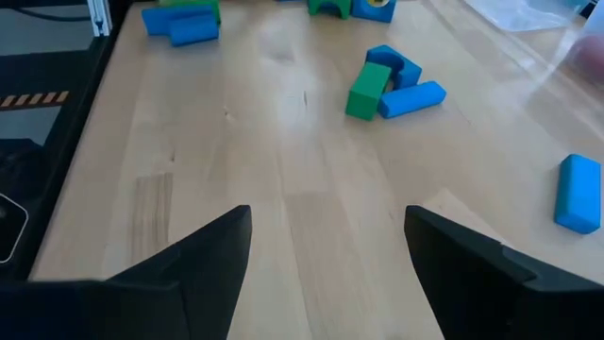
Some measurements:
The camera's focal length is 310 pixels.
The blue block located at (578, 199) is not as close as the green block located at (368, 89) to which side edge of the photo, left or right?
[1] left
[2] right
[1] left
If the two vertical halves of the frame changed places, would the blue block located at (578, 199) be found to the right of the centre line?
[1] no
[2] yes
[1] no
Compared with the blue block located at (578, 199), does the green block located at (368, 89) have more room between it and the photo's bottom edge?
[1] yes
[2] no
[1] yes
